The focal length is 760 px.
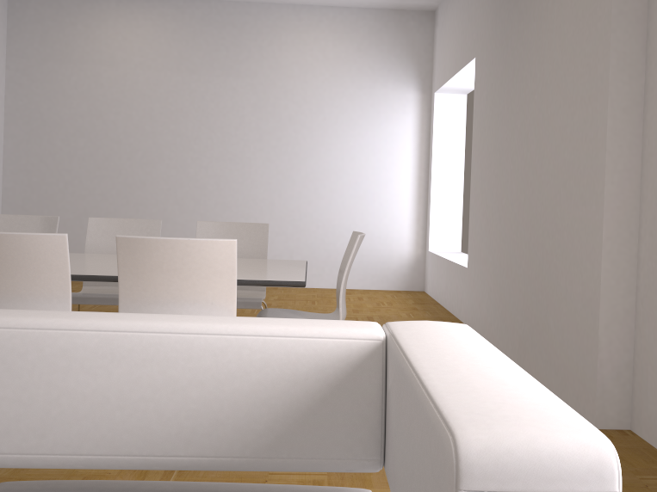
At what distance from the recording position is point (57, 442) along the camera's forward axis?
4.56 feet

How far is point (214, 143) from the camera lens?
30.8ft

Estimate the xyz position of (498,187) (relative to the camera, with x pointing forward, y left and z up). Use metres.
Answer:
(5.90, -1.33, 0.46)

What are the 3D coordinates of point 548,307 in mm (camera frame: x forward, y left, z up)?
(4573, -1329, -371)

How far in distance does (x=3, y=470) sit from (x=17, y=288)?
704 millimetres

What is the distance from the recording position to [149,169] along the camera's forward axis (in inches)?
370

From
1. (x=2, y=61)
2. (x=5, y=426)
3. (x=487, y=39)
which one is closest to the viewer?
(x=5, y=426)

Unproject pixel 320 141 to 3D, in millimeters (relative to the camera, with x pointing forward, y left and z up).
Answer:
(9419, 95, 1297)

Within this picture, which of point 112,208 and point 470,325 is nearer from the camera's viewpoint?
point 470,325

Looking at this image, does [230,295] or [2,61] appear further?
[2,61]

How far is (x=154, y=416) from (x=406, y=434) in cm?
51

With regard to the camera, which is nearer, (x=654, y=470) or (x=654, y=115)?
(x=654, y=470)

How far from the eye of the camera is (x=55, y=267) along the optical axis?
3075 millimetres

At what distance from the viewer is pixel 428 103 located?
942cm

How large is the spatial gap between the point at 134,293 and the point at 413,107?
22.4 ft

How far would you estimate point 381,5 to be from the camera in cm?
918

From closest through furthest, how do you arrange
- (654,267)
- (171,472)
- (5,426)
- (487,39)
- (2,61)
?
(5,426) < (171,472) < (654,267) < (487,39) < (2,61)

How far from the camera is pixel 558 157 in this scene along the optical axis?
4455 mm

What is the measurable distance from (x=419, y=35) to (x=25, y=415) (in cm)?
865

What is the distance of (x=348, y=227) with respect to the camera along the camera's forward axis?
31.1 ft

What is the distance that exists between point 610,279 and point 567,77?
1274mm

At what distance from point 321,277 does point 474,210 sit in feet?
10.5

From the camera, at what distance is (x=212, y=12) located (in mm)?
9294
